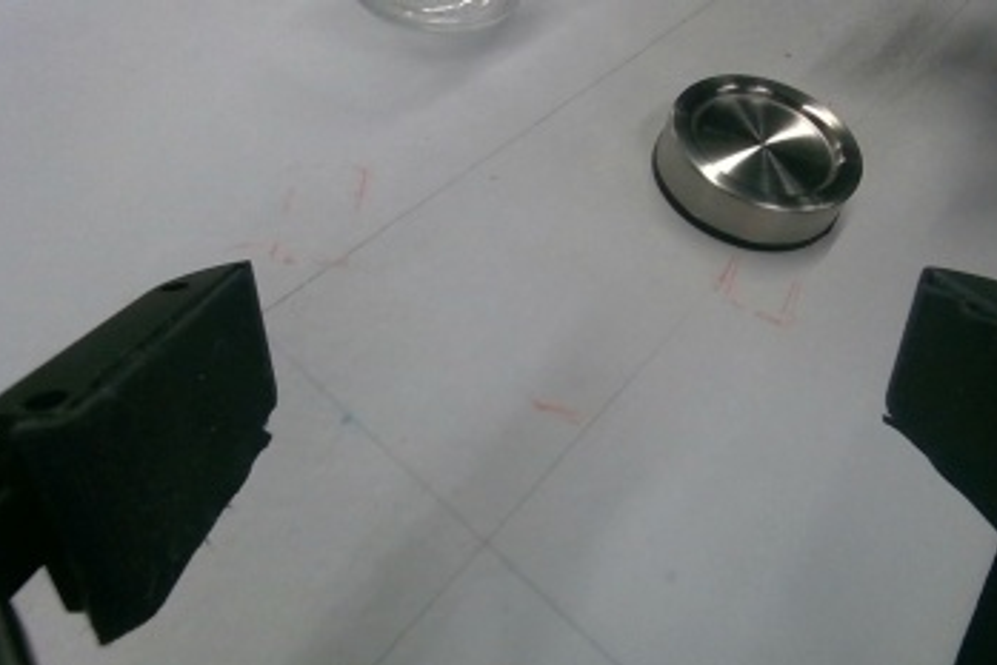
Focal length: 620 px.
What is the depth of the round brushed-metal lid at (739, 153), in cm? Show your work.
Actual size ≈ 6.7 cm
Endpoints: (668, 118), (842, 205)
Size in pixels = sqrt((842 - 668)^2 + (205 - 118)^2) = 195 px
Depth = focal length * actual size / size in pixels = 620 * 6.7 / 195 = 21.3 cm
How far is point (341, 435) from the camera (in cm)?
16.4
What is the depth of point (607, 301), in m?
0.199
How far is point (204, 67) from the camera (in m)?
0.230
